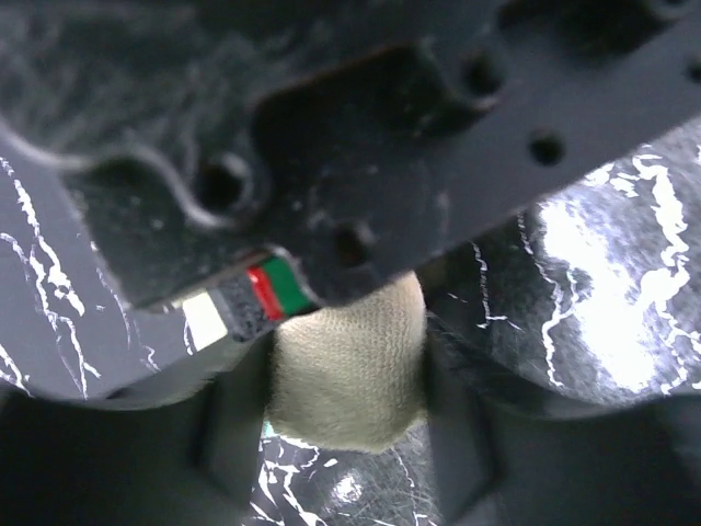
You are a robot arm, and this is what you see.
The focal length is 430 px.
[request] Next, the distance between the surface at (360, 52) and the surface at (441, 315).
[A] 189 millimeters [B] 270 millimeters [C] 132 millimeters [D] 386 millimeters
[reply] C
[request] Of the two, the surface at (445, 135) and the surface at (441, 315), which is closest to the camera?
[A] the surface at (445, 135) [B] the surface at (441, 315)
[reply] A
[request] Estimate how far from the lens the surface at (360, 52) is.
[A] 29 millimeters [B] 16 millimeters
[reply] A
[request] Could you estimate how far the surface at (296, 468) is from the camera?
[A] 379 millimeters [B] 87 millimeters [C] 790 millimeters [D] 182 millimeters
[reply] D
[request] How far from the camera would you say the surface at (558, 262) is?
[A] 139 millimeters [B] 595 millimeters [C] 67 millimeters [D] 287 millimeters
[reply] A
[request] The surface at (558, 262) and the surface at (374, 477): distance?
[A] 110 millimeters [B] 336 millimeters [C] 231 millimeters [D] 159 millimeters
[reply] A
[request] the surface at (670, 174) further than 50 millimeters from cam
[A] Yes [B] No
[reply] A
[request] The surface at (374, 477) — depth?
[A] 336 millimeters [B] 172 millimeters
[reply] B
